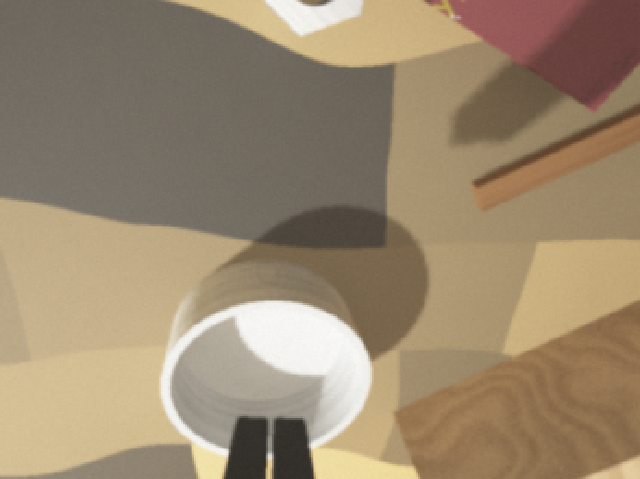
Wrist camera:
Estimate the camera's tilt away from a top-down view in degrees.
28

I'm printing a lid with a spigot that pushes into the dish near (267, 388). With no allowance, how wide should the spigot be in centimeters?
6.2

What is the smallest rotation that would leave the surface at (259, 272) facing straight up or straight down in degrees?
88

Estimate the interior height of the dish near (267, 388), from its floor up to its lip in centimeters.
2.5

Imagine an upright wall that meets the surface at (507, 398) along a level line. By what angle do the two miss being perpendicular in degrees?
90

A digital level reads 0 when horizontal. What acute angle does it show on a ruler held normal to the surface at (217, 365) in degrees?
90

